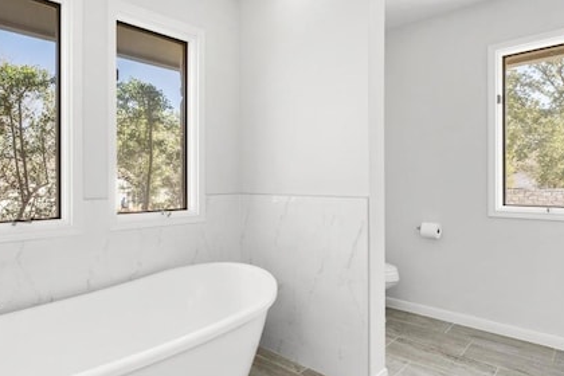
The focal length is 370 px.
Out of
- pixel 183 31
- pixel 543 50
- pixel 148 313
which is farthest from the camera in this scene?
pixel 543 50

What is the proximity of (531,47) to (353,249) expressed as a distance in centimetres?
204

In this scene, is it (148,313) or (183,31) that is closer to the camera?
(148,313)

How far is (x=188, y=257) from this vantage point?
2.52 metres

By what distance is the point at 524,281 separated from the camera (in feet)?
9.58

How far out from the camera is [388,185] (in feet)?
11.6

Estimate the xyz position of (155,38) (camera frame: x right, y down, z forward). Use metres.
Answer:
(-0.86, -1.00, 2.45)

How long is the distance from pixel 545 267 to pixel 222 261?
228cm

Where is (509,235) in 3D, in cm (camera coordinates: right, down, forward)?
(166, 36, 299)

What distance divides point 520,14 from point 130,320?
335 cm

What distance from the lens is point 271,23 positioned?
264cm

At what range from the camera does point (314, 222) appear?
2.40 meters

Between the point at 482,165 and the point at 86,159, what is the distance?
2831 millimetres

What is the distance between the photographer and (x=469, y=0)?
3.05 m

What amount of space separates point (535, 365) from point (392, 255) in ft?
4.19

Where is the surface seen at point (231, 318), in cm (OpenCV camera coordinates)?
(-22, 55, 155)

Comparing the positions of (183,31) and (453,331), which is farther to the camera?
(453,331)

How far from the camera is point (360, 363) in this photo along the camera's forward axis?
2173 mm

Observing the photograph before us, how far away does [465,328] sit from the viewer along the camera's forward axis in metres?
3.12

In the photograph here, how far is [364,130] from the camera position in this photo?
2179mm

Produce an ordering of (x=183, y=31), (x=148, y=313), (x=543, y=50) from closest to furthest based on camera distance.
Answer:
(x=148, y=313) < (x=183, y=31) < (x=543, y=50)

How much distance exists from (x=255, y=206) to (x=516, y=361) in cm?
198

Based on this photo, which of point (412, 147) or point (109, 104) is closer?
point (109, 104)
